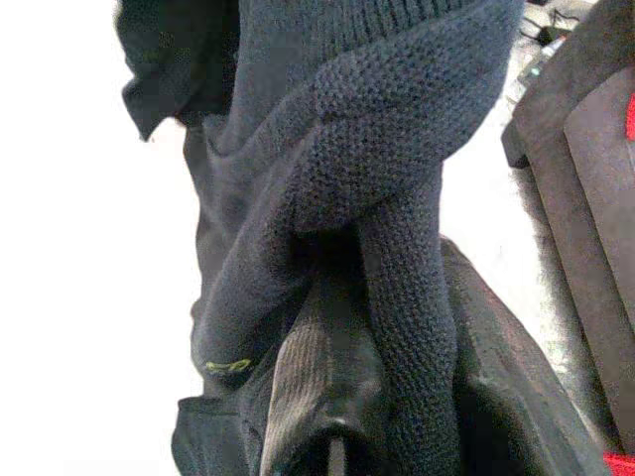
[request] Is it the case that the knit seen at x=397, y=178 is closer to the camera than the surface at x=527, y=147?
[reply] Yes
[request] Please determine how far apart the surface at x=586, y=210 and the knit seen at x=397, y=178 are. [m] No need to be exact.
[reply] 0.85 m
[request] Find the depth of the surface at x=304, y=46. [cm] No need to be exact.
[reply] 7 cm
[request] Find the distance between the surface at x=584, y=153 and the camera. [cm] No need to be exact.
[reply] 75 cm
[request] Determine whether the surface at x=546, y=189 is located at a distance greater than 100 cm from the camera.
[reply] No
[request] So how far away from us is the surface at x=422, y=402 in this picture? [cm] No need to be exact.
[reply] 6 cm
